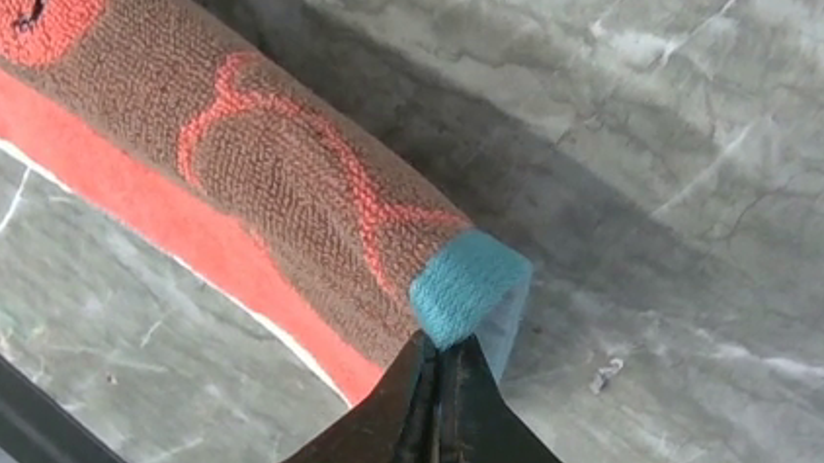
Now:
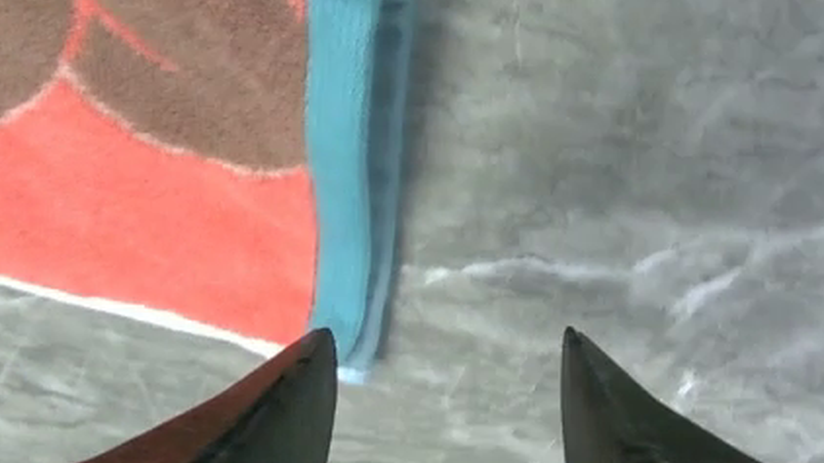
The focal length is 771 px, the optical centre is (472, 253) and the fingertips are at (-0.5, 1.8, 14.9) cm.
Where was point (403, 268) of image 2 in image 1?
[698, 331]
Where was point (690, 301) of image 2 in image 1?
out of view
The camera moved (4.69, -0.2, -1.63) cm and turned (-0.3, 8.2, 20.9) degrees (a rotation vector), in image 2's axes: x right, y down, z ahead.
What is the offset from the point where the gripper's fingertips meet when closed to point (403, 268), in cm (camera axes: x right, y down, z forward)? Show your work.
In image 1: (698, 331)
Lens distortion: small
With the camera's turn undone = (698, 331) rotated by (0.3, -8.2, -20.9) degrees = (596, 261)
Shift in x = 596 − 403 = 193 px
Pixels from centre = 596 − 472 = 124 px
Depth = (focal length × move right − pixels from centre × move ahead) ÷ shift = (771 × 4.69 − 124 × (-1.63)) ÷ 193 = (3615.99 − (-202.12)) ÷ 193 = 3818.11 ÷ 193 = 19.8 cm
Right of the camera = (x − centre x) × depth ÷ focal length = (403 − 472) × 19.8 ÷ 771 = -1.8 cm
Down from the camera = (y − centre y) × depth ÷ focal length = (268 − 253) × 19.8 ÷ 771 = 0.4 cm
Offset = (right, down, depth) − fingertips = (-1.8, 0.4, 19.8) − (-0.5, 1.8, 14.9) = (-1.3, -1.4, 4.9) cm
Between the fingers? no
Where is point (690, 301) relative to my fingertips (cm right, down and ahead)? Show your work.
In image 1: out of view, so can't triangulate
Depth by eye ≈ 18.9 cm
Right of the camera = (x − centre x) × depth ÷ focal length = (690 − 472) × 18.9 ÷ 771 = 5.3 cm
Down from the camera = (y − centre y) × depth ÷ focal length = (301 − 253) × 18.9 ÷ 771 = 1.2 cm
Offset = (right, down, depth) − fingertips = (5.3, 1.2, 18.9) − (-0.5, 1.8, 14.9) = (5.8, -0.6, 4.0) cm
Between the fingers? no
